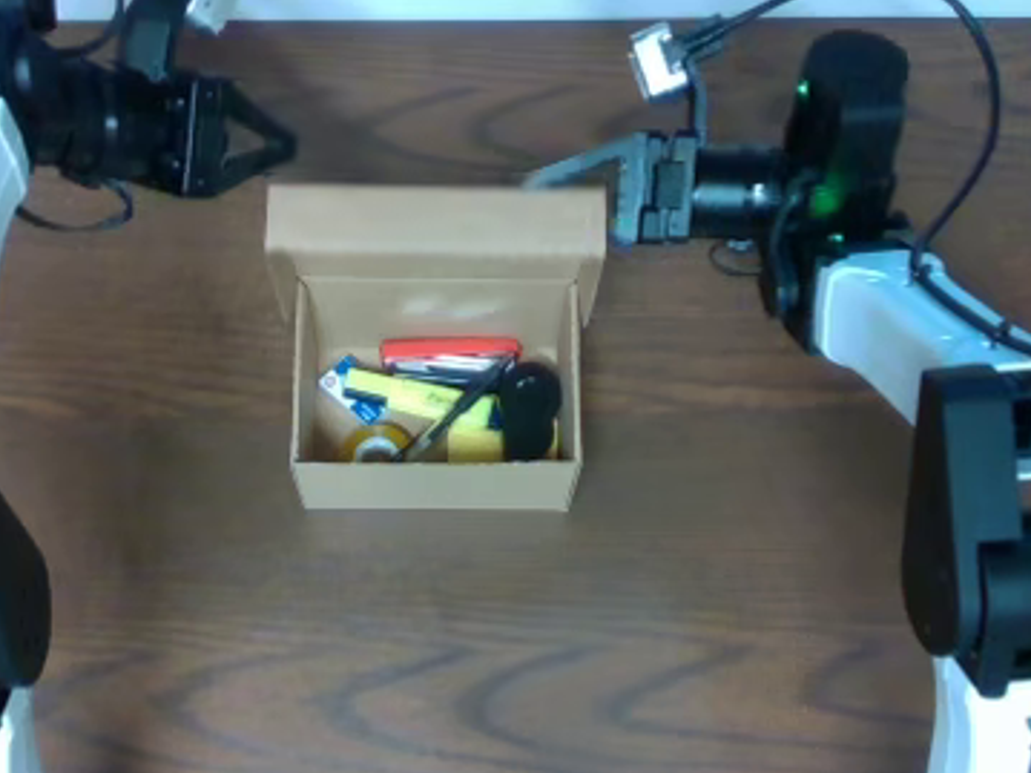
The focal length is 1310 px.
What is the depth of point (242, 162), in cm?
77.7
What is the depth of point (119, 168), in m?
0.716
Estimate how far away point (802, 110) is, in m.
0.744
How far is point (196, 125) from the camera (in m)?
0.701
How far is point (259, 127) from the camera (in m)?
0.773
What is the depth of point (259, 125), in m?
0.772
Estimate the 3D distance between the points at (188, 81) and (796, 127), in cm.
34.5
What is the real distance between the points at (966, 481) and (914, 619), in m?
0.082
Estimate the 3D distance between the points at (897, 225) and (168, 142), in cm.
42.5
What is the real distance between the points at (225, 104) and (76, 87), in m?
0.079
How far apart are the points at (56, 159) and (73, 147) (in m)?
0.011
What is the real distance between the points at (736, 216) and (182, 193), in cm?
33.0
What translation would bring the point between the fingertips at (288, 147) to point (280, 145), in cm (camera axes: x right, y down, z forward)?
-0.4, 0.2, -1.3
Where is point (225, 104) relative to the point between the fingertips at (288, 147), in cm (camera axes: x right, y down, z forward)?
-2.3, 0.1, -9.0
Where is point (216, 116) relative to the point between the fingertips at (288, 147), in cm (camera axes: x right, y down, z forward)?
-2.8, 0.7, -9.0
